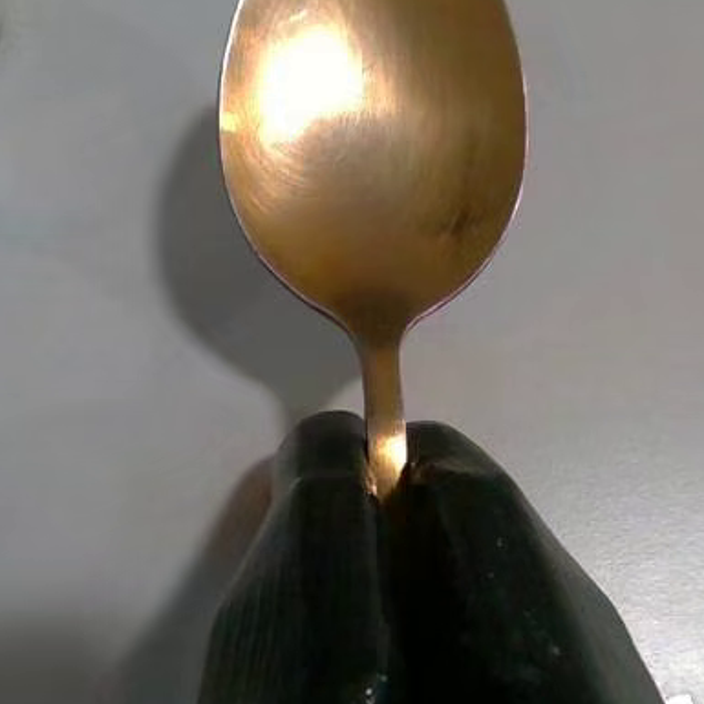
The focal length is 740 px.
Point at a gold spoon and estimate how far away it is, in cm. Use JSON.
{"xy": [370, 149], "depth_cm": 10.4}
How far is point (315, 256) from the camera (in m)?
0.104
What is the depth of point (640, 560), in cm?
10.9
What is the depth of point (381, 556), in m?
0.068
